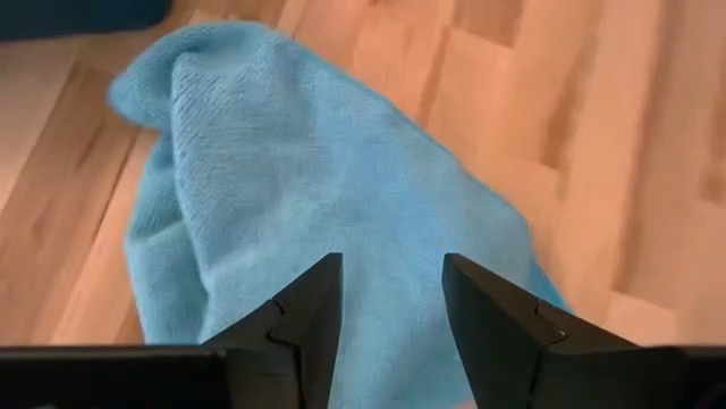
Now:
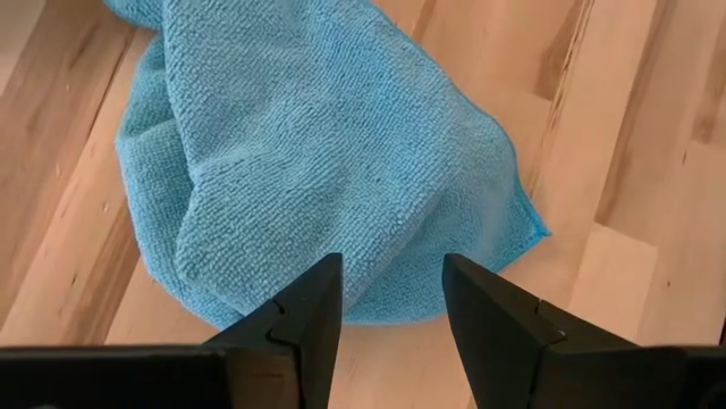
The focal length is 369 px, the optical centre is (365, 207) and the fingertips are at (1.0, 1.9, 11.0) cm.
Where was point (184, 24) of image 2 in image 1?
[193, 131]
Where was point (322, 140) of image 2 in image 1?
[337, 237]
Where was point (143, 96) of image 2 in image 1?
[151, 196]
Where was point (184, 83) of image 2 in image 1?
[194, 189]
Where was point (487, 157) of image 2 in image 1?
[502, 243]
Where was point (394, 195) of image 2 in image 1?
[413, 296]
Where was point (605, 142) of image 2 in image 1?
[615, 208]
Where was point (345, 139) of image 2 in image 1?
[360, 234]
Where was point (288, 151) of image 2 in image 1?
[303, 252]
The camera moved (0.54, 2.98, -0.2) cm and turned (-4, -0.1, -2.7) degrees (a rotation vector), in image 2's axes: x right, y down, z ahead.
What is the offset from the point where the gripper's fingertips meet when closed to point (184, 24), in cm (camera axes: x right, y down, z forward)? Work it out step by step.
Match in image 1: (193, 131)
Lens distortion: small
With the camera's turn undone = (193, 131) rotated by (4, 0.1, 2.7) degrees = (195, 96)
Parallax in y = 96 - 24 = 72 px
Pixels from centre = 96 - 207 = -111 px
Depth = (focal length · move down - pixels from centre · move ahead) / parallax = (369 · 2.98 - (-111) · (-0.2)) / 72 = (1099.62 - 22.2) / 72 = 1077.42 / 72 = 15.0 cm
Right of the camera ≈ -7.5 cm
Down from the camera ≈ -7.5 cm
From the fingertips = (right, down, depth) - fingertips = (-7.5, -7.5, 15.0) - (1.0, 1.9, 11.0) = (-8.5, -9.4, 4.0) cm
Would the fingertips close on that exact spot? no
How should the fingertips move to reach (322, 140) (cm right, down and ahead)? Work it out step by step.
Match in image 1: (337, 237)
Lens distortion: small
With the camera's turn undone = (337, 237) rotated by (4, 0.1, 2.7) degrees = (337, 210)
Parallax in y = 210 - 140 = 70 px
Pixels from centre = 210 - 207 = 3 px
Depth = (focal length · move down - pixels from centre · move ahead) / parallax = (369 · 2.98 - 3 · (-0.2)) / 70 = (1099.62 - (-0.6)) / 70 = 1100.22 / 70 = 15.7 cm
Right of the camera = (x - centre x) · depth / focal length = (322 - 365) · 15.7 / 369 = -1.8 cm
Down from the camera = (y - centre y) · depth / focal length = (140 - 207) · 15.7 / 369 = -2.9 cm
From the fingertips = (right, down, depth) - fingertips = (-1.8, -2.9, 15.7) - (1.0, 1.9, 11.0) = (-2.8, -4.8, 4.7) cm
Would the fingertips close on that exact spot? no
